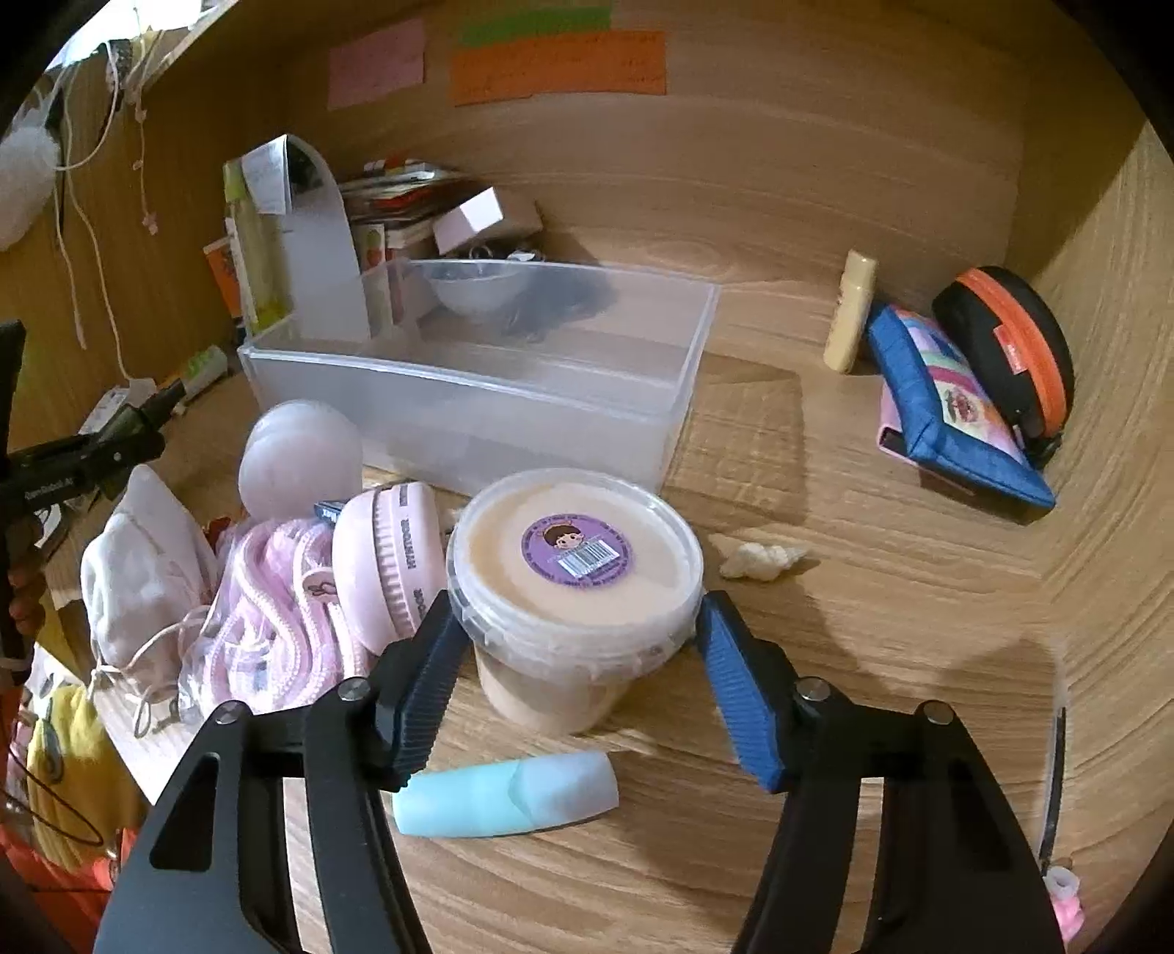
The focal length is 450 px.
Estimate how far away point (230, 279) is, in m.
0.341
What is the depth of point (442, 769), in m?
0.125
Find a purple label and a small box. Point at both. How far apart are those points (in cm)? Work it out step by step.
Purple label: at (580, 551), depth ≈ 11.4 cm
Small box: at (495, 213), depth ≈ 30.4 cm
Gap across the image ≈ 24.1 cm
Depth gap = 30.4 - 11.4 = 19.0 cm
Straight-line distance = √(gap across the image² + depth gap²) = √(24.1² + 19.0²) = 30.7 cm
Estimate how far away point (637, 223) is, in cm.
33.8
